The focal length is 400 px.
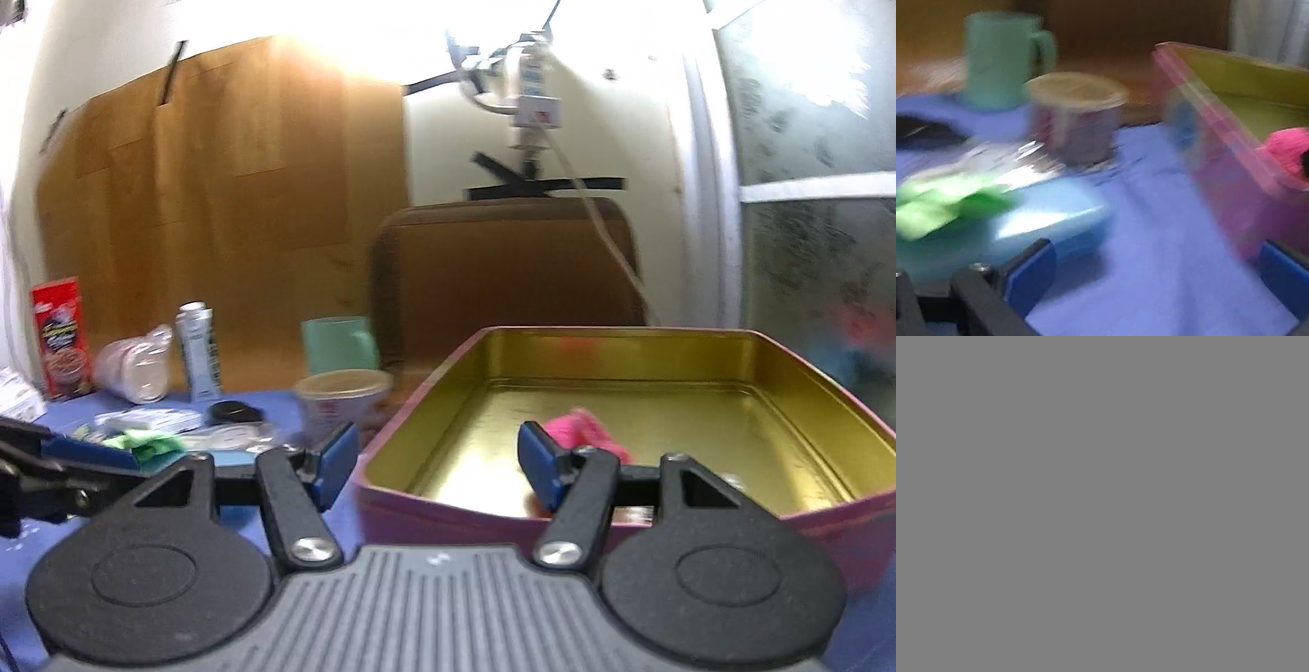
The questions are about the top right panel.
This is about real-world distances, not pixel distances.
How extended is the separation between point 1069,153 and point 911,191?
168 millimetres

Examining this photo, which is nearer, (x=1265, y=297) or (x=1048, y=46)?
(x=1265, y=297)

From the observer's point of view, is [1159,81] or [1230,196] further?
[1159,81]

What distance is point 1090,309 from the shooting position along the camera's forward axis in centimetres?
21.2

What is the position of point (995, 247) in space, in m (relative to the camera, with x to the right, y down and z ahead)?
(-0.057, 0.042, 0.203)

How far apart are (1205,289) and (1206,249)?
0.042 m

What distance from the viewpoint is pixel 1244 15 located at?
698mm

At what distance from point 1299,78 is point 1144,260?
17.17 inches

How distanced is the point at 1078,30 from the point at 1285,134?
0.317 meters

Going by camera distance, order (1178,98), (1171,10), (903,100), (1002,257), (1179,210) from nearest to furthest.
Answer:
(1002,257) → (1179,210) → (1178,98) → (903,100) → (1171,10)

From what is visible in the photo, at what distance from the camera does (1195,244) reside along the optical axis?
267mm

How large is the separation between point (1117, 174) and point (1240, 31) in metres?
0.533

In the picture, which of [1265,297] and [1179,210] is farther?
[1179,210]

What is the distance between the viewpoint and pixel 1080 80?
38.1 cm

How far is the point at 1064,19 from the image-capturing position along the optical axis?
512mm

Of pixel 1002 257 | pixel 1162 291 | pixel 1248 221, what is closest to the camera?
pixel 1002 257

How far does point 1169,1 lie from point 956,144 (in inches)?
15.69

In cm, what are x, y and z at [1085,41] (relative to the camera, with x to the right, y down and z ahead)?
(-2.7, -17.6, 53.7)

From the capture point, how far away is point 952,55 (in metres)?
0.501

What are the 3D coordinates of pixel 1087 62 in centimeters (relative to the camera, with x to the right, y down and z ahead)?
(-2.3, -15.0, 55.3)

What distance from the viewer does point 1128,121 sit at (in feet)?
1.419

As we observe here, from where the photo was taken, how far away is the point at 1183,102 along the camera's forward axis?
374mm

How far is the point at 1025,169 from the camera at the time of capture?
0.298 meters
